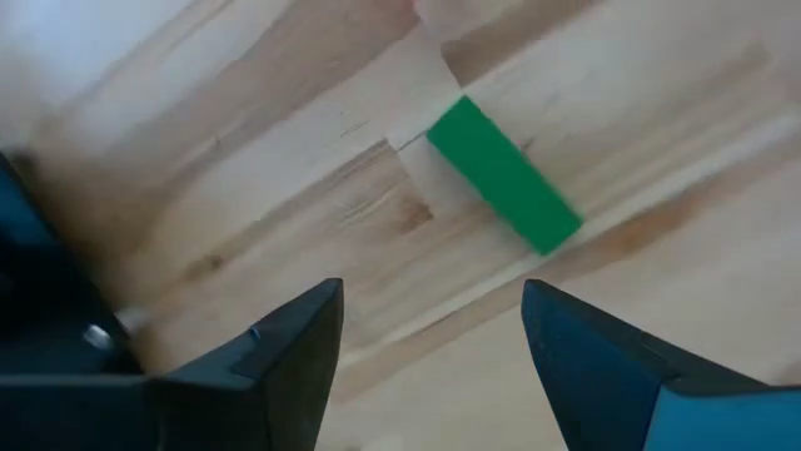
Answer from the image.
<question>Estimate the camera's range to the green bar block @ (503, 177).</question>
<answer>Depth: 17.2 centimetres.</answer>
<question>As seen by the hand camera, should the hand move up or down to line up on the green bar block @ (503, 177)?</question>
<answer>Go up.</answer>
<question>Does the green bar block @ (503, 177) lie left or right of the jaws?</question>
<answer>Looks like right.</answer>
